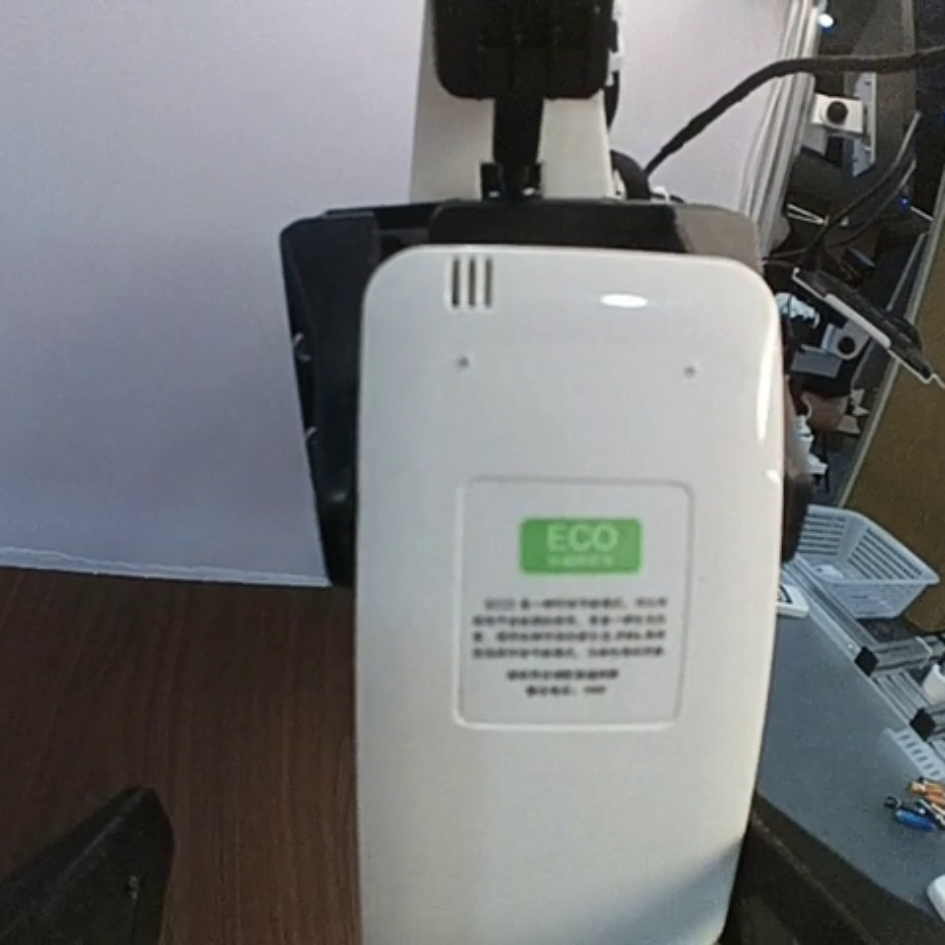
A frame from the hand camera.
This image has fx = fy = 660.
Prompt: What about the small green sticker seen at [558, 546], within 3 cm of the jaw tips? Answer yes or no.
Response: no

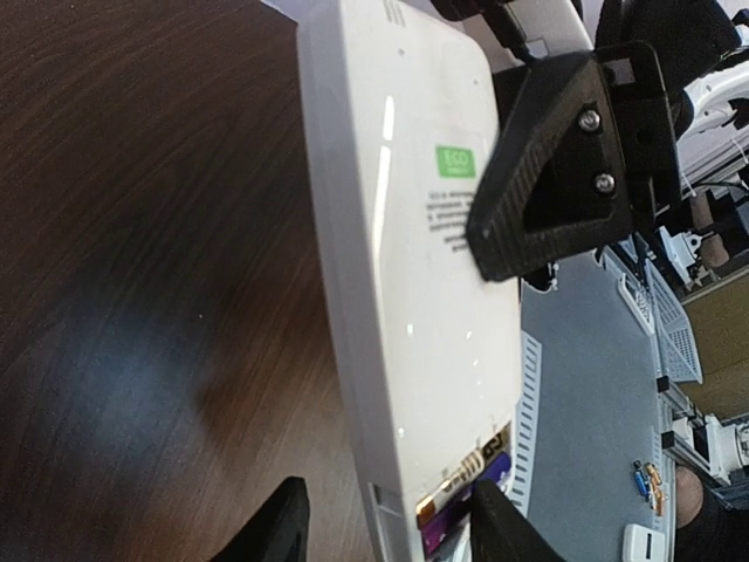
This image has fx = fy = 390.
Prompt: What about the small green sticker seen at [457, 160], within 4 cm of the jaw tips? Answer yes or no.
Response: no

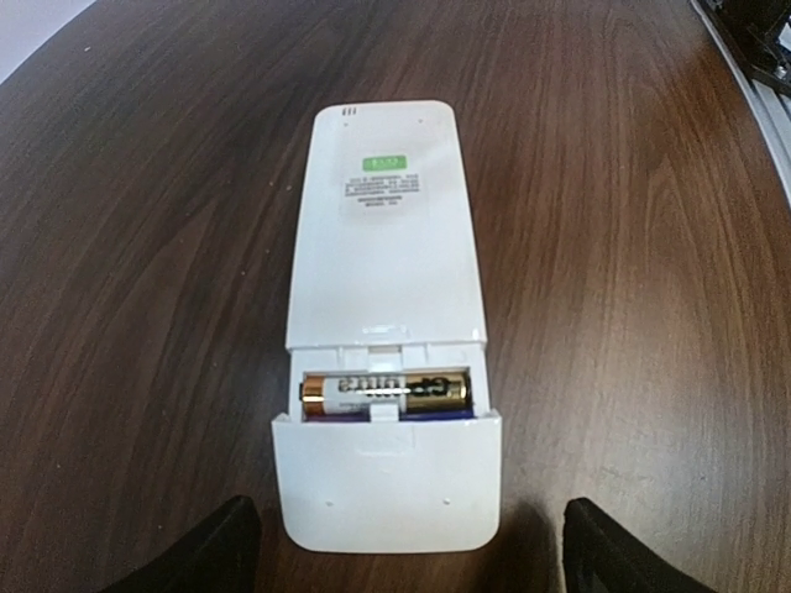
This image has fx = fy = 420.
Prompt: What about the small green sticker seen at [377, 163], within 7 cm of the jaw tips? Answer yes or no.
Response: no

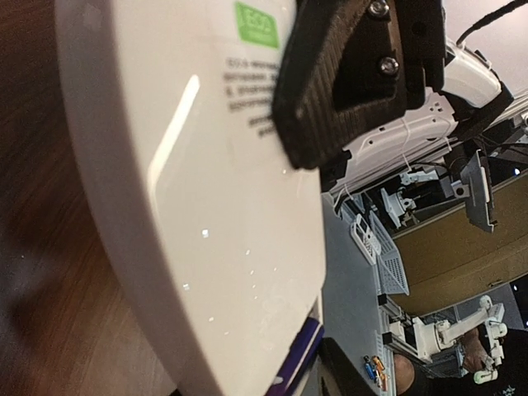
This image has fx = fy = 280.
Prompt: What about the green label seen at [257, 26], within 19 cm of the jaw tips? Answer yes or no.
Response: yes

